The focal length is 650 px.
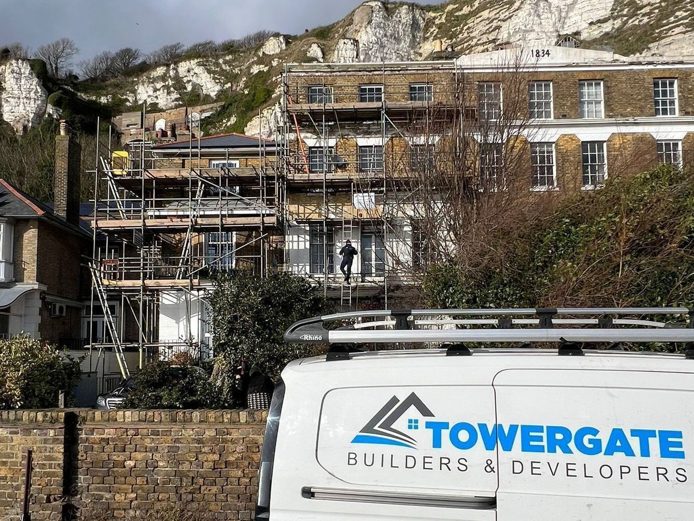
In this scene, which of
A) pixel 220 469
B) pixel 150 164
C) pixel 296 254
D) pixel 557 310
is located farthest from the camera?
pixel 150 164

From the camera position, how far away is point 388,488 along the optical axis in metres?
3.54

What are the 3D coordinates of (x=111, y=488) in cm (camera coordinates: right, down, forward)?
(-255, 246, 712)

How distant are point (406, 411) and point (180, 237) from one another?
2442cm

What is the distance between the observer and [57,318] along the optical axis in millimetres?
27515

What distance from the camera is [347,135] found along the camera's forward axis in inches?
1079

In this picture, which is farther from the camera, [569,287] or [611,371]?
[569,287]

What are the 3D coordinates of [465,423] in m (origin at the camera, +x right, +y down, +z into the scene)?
(0.65, 0.90, 3.55)

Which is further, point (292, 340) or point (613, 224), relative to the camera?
point (613, 224)

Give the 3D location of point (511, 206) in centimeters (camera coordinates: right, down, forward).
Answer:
(376, -123, 1478)

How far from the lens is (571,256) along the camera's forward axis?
10830 mm

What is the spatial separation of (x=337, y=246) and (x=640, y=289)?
17.0m

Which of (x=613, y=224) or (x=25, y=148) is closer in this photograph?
(x=613, y=224)

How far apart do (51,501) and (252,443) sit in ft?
7.45

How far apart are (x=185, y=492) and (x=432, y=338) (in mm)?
4417

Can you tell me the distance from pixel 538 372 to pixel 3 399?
7.67m

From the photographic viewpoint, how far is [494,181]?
17.4 metres

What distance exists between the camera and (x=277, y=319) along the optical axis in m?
14.4

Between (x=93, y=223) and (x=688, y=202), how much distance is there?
20.9m

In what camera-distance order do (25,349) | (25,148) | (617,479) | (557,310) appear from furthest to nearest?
(25,148)
(25,349)
(557,310)
(617,479)

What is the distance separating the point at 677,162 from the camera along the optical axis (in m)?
23.1

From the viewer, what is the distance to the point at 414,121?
20558 mm

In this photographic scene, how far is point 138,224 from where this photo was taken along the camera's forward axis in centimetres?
2378
